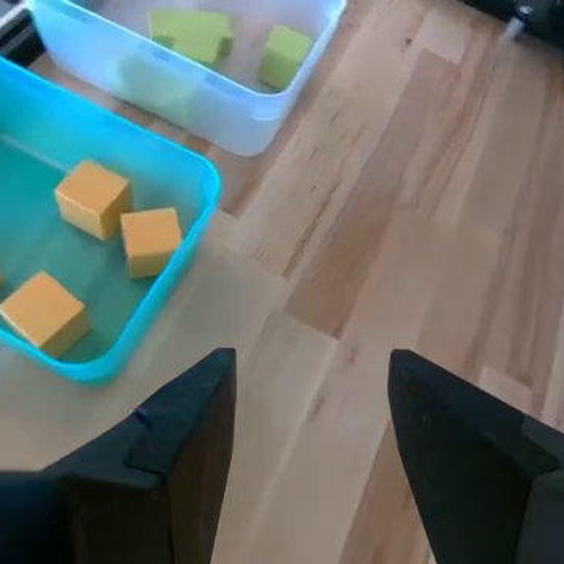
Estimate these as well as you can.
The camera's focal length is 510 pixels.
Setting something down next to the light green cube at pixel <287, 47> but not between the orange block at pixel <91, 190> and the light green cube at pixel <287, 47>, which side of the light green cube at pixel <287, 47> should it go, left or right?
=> right
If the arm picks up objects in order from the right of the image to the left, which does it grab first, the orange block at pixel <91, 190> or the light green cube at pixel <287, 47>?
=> the light green cube
